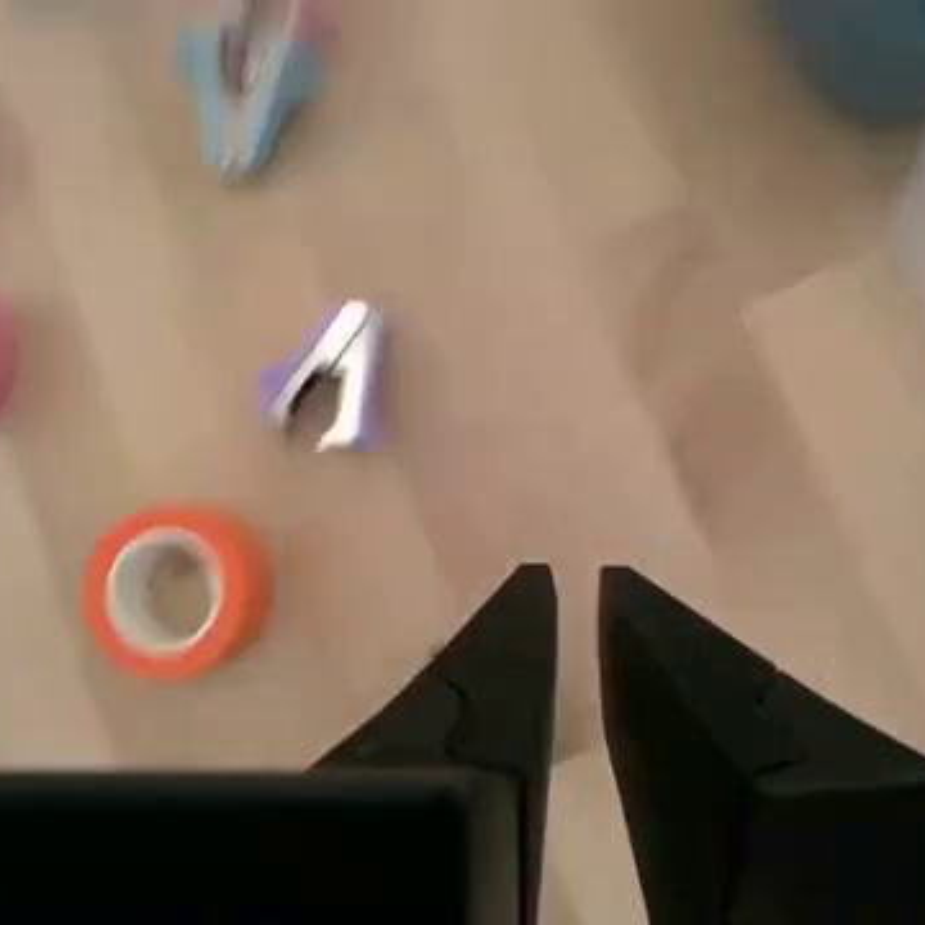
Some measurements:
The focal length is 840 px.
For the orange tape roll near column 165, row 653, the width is 65 mm.
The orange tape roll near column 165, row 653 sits 289 mm from the camera.
